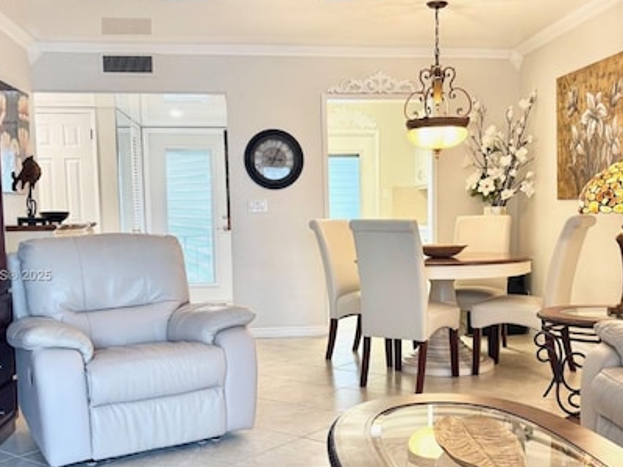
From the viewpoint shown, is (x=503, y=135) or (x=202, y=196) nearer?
(x=503, y=135)

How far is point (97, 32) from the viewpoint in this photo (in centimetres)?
527

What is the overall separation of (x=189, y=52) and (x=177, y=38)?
0.19 metres

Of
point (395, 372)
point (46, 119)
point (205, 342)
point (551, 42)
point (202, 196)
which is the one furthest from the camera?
point (202, 196)

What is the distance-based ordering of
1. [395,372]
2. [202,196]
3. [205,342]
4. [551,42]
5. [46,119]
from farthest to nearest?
1. [202,196]
2. [46,119]
3. [551,42]
4. [395,372]
5. [205,342]

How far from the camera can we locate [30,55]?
5438 millimetres

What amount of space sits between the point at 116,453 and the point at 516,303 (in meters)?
2.59

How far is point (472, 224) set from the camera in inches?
204

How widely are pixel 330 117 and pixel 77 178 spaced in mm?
3139

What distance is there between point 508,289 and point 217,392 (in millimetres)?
3026

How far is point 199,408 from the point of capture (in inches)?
117

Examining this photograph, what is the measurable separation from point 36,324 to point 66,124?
4.00 m

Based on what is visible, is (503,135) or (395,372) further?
(503,135)

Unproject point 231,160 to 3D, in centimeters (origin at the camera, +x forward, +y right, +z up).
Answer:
(570, -69, 64)

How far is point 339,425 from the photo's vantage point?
1926 millimetres

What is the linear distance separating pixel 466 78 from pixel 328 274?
242 centimetres

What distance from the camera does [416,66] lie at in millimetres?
5813

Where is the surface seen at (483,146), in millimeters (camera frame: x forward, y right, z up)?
(5765, 1559, 789)

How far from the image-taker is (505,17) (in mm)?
4886

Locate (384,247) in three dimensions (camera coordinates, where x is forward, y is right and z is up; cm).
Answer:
(366, 42, -8)

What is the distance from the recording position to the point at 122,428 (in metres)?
2.82

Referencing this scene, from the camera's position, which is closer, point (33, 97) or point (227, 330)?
point (227, 330)

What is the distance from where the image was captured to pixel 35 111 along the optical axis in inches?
242
